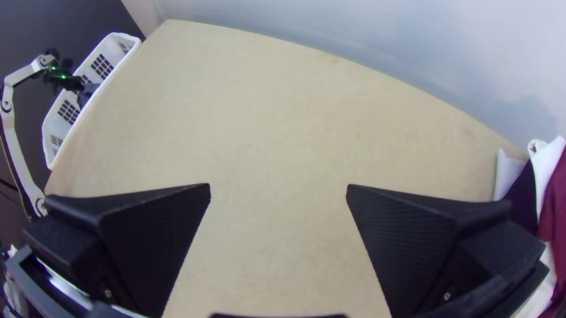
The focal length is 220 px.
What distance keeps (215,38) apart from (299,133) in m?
0.347

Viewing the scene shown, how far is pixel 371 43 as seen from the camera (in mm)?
440

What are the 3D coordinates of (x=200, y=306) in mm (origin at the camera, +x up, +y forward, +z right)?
(-227, 263, -122)

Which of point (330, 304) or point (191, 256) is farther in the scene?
point (191, 256)

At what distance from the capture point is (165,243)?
0.223 ft

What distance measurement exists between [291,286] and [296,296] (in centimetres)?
1.7

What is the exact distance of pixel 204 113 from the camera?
386mm

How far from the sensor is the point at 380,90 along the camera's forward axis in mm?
349

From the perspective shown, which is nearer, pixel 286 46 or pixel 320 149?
pixel 320 149

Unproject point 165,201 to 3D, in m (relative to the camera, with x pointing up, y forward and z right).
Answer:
(-0.016, 0.069, -0.041)

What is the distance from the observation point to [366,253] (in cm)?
26.4

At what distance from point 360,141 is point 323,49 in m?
0.350

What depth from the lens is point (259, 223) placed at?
0.302 metres

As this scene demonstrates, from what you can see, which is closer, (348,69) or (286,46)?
(348,69)

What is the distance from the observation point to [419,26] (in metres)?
0.324

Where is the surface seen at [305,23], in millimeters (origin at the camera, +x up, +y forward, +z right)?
(349, 494, 59)

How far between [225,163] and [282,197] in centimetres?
10.7

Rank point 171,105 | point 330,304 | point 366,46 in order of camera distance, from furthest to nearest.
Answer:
1. point 366,46
2. point 171,105
3. point 330,304

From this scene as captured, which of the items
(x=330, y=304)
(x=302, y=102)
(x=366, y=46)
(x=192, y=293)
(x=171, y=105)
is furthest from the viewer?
(x=366, y=46)

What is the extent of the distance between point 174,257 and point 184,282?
28.2 cm

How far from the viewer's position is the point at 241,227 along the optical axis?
303mm

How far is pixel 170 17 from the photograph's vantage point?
2.612 feet

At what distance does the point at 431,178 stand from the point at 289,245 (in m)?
0.231
